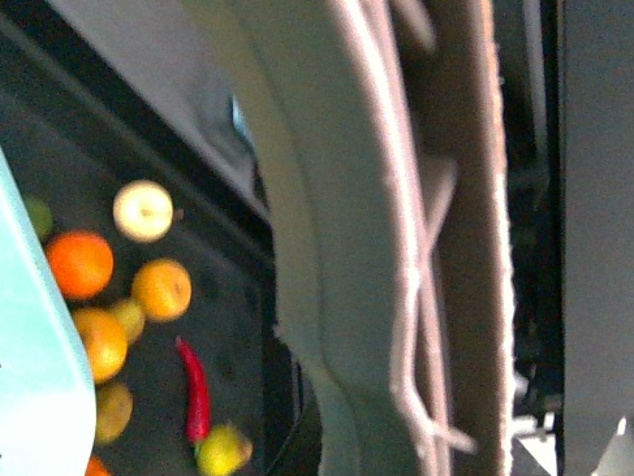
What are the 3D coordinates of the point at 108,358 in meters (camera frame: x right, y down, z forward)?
(-0.230, 0.133, 0.580)

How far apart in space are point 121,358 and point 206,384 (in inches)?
10.40

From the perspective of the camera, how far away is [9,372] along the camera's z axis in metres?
0.24

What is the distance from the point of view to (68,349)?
0.783 ft

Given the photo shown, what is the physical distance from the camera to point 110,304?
0.69m

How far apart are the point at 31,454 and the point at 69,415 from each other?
0.02 meters

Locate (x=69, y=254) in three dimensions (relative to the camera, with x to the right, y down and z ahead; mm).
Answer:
(-281, 19, 598)

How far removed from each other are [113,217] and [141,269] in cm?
8.6

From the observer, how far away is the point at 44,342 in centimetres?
23.5

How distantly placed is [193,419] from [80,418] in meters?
0.56

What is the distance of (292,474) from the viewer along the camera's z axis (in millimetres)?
68

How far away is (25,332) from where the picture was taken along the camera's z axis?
0.23 m

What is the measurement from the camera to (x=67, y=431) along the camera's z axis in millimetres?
240

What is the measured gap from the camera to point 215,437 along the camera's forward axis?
774 millimetres

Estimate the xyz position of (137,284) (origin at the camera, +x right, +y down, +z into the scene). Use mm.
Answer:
(-246, 63, 720)

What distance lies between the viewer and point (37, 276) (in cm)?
22.2
